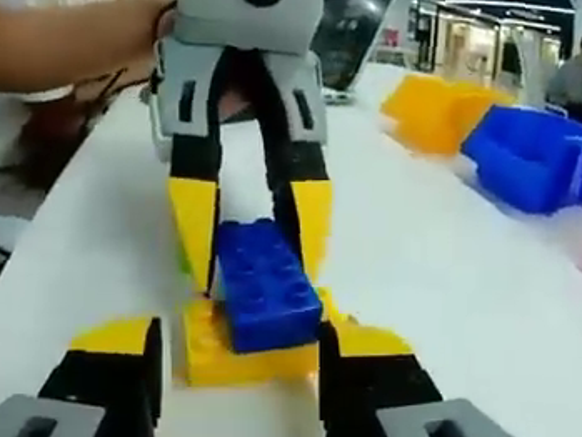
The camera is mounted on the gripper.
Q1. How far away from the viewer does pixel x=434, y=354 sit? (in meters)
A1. Around 0.151 m.

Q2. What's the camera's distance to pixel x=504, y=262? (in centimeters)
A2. Pixel x=504, y=262 sits about 21.6 cm away.

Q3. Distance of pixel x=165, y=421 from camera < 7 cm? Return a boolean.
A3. false

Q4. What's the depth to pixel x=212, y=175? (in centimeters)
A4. It's about 14.1 cm away.

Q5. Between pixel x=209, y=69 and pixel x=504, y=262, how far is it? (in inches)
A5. My estimate is 9.0 in.

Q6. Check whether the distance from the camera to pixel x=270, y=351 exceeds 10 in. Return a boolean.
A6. false

